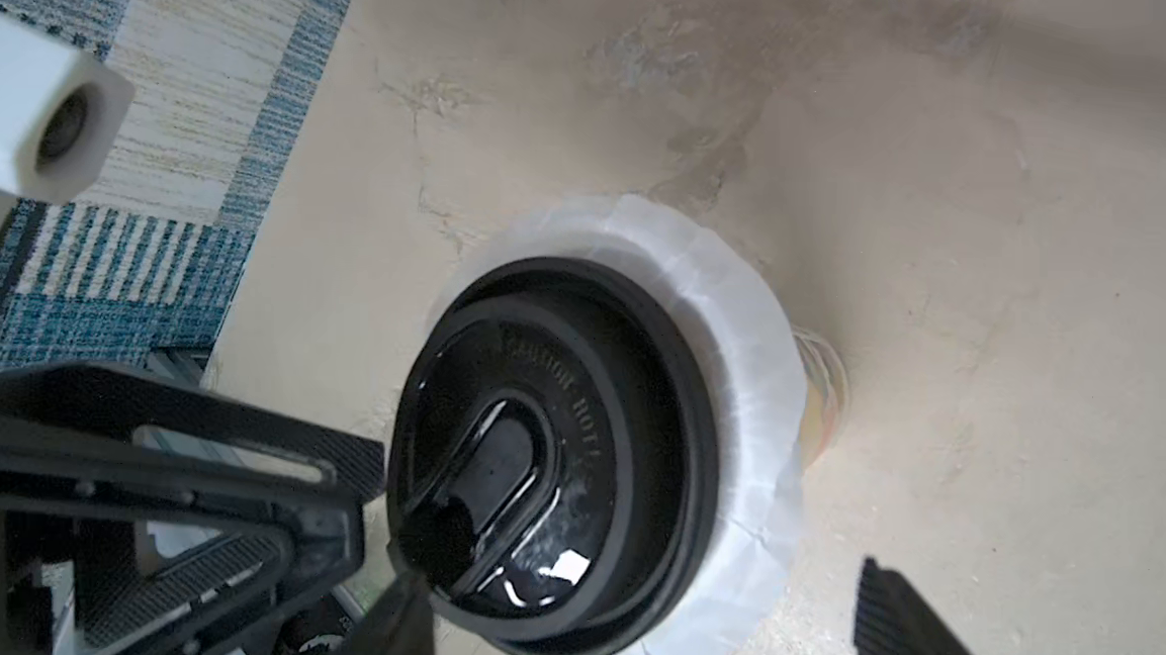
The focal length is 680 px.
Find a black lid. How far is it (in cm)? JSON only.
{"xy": [521, 430], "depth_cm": 15.9}
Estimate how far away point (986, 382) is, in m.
0.28
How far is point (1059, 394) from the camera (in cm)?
27.0
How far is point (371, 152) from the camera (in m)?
0.48
